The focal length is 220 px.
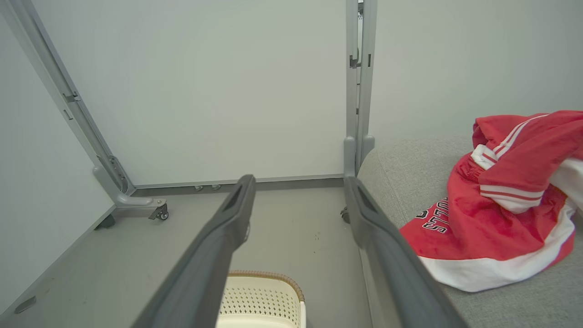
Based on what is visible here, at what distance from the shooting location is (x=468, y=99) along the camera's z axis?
699 mm

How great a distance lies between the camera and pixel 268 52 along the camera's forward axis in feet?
2.226

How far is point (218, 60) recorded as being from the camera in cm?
69.9

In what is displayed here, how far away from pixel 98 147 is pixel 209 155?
0.444 m

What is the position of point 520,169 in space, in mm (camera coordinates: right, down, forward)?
(253, 8, 237)

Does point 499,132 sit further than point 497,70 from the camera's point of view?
No

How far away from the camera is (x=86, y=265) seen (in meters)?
0.744

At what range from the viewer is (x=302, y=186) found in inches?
37.89

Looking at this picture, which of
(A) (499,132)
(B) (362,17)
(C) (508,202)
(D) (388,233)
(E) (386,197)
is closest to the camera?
(D) (388,233)

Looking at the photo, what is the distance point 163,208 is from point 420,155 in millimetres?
898

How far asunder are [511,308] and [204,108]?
846mm

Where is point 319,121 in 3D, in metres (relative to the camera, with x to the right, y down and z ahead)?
(0.097, -0.143, 0.778)

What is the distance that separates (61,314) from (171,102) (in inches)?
28.41

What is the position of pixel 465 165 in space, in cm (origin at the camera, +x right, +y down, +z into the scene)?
(25.8, 0.4, 32.5)

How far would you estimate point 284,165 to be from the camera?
0.882 m

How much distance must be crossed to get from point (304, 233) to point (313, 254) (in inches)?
3.37

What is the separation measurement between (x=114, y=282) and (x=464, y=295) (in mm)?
895

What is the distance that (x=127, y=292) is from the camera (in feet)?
2.108

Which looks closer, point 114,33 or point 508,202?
point 508,202

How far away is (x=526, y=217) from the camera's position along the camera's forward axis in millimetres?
246

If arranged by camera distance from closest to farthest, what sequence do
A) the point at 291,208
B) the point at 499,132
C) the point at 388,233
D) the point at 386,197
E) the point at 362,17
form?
the point at 388,233, the point at 499,132, the point at 386,197, the point at 362,17, the point at 291,208

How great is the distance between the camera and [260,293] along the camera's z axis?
0.497 metres

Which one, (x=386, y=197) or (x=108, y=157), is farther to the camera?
(x=108, y=157)
